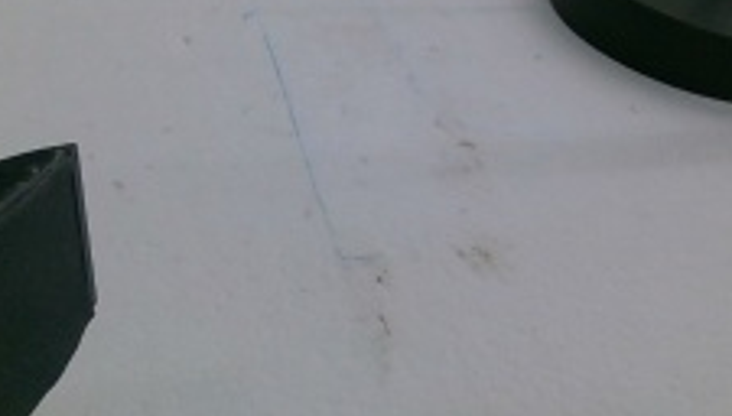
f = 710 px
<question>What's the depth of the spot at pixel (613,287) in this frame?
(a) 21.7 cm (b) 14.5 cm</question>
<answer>(a)</answer>
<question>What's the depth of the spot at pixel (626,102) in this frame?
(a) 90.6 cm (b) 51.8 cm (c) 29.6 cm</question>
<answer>(c)</answer>
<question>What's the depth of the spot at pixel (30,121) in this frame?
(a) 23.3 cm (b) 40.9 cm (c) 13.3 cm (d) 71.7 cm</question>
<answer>(a)</answer>
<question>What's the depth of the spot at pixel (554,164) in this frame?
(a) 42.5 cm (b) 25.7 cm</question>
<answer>(b)</answer>
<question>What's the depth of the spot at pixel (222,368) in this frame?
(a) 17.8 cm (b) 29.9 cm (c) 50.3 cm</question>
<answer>(a)</answer>
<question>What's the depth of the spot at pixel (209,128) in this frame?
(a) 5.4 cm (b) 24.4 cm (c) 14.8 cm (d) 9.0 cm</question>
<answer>(b)</answer>
